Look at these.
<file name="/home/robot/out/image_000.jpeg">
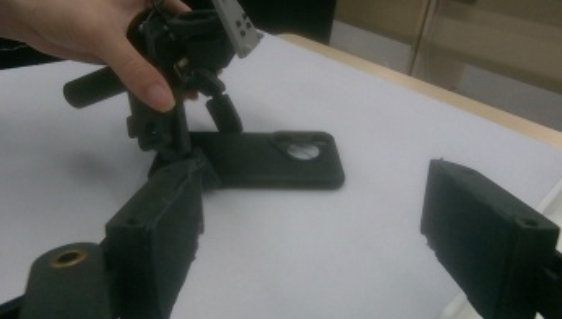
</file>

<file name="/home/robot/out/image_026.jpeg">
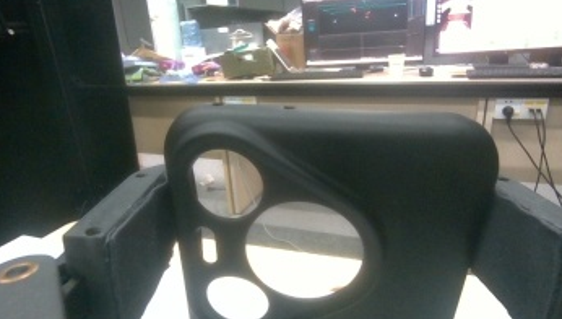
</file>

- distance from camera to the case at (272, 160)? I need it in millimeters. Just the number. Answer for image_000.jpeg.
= 313
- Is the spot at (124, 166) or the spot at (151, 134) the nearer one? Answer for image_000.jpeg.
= spot at (151, 134)
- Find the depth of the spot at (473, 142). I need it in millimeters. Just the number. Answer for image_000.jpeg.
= 374
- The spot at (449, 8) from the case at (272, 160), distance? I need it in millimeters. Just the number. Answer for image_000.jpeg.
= 1569
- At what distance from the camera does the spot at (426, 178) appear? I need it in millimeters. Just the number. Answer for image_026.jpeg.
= 79
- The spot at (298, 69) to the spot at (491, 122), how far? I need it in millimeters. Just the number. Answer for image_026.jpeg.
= 934
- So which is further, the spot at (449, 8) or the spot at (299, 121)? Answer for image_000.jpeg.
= spot at (449, 8)
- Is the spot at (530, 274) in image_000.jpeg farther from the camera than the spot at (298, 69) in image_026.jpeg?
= no
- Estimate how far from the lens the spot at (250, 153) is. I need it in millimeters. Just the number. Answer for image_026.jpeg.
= 81
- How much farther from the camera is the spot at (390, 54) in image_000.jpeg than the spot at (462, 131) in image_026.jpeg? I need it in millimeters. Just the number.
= 1759
